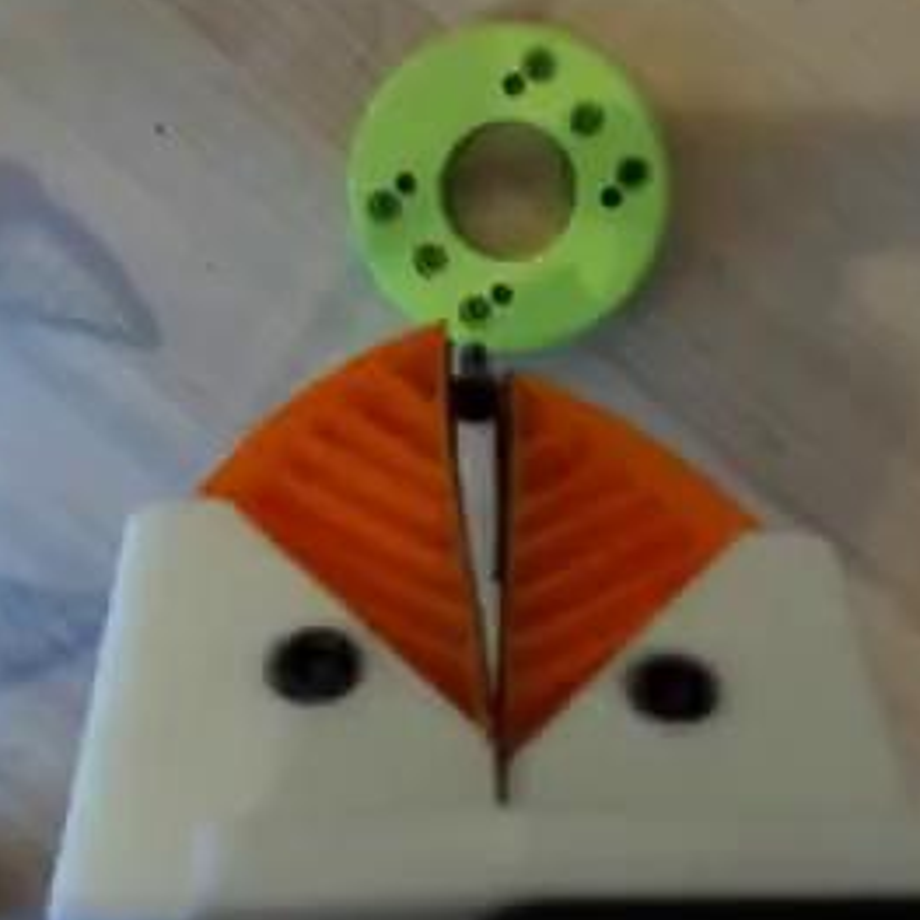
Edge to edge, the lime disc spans 3 inches.
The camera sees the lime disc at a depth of 14 inches.
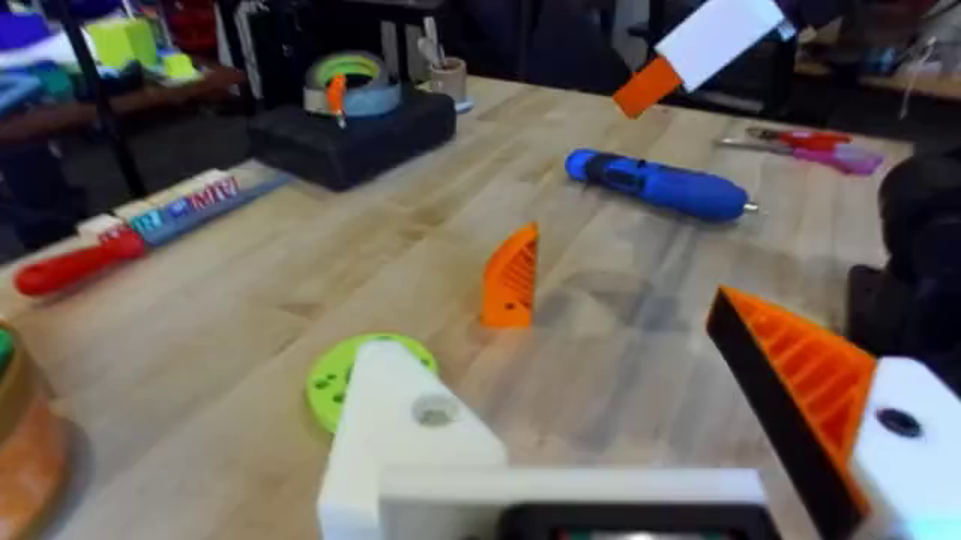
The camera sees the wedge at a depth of 17 inches.
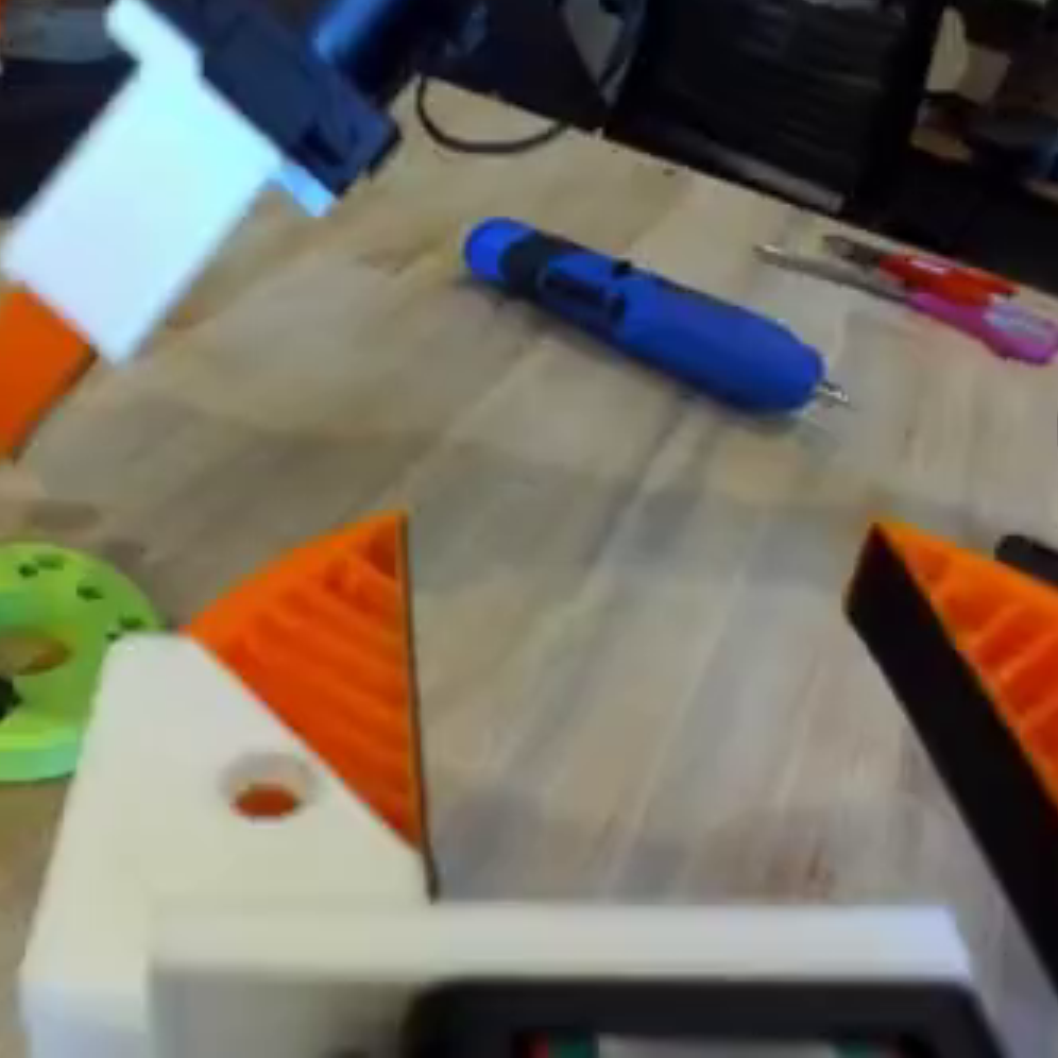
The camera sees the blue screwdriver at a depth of 24 inches.
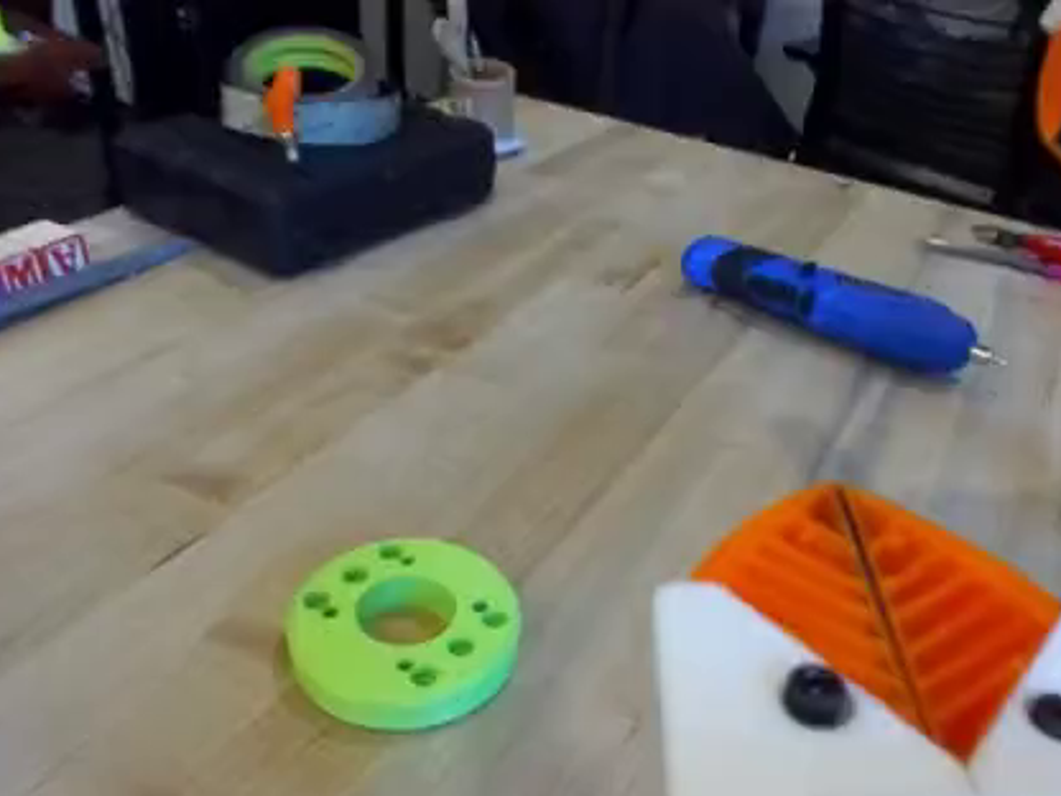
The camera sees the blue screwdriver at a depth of 24 inches.
